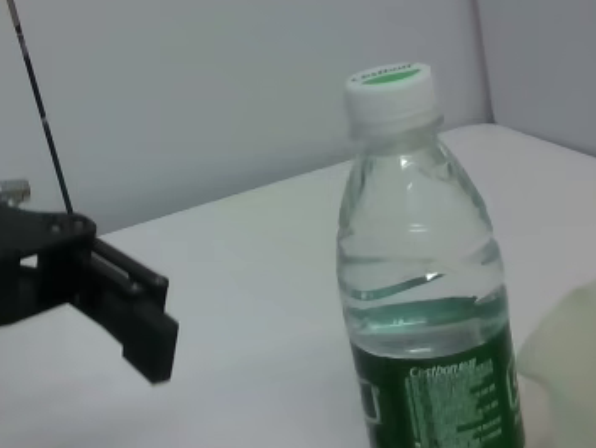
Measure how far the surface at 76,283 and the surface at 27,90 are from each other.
Approx. 465 mm.
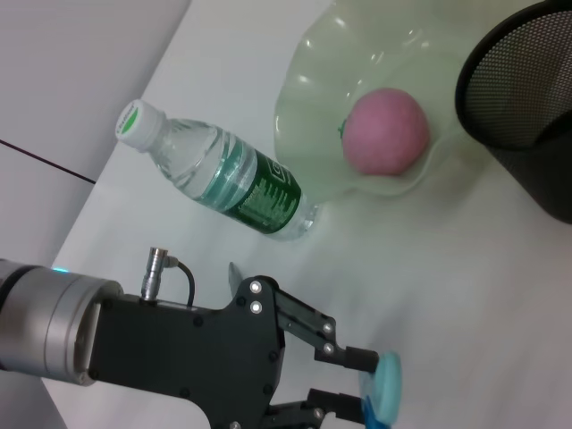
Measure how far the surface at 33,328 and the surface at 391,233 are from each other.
Approx. 249 mm.
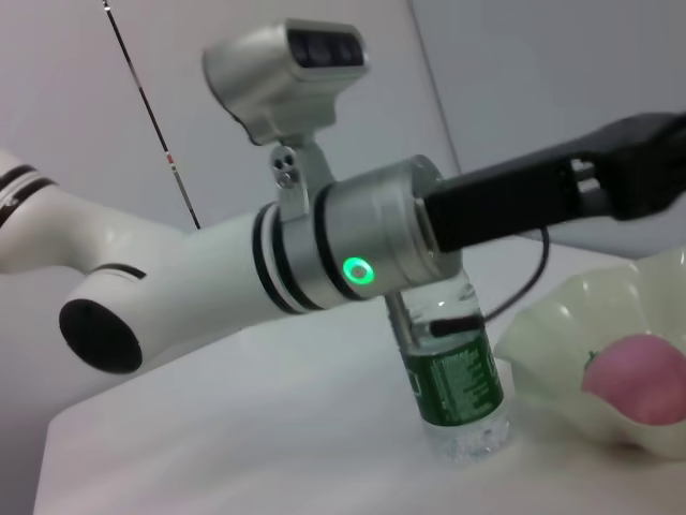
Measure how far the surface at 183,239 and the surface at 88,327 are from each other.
Approx. 71 mm.
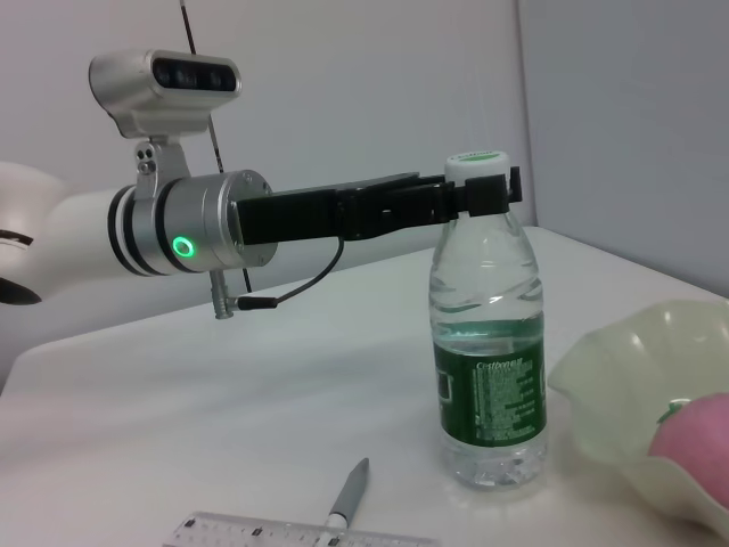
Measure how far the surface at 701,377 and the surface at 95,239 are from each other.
Approx. 371 mm.
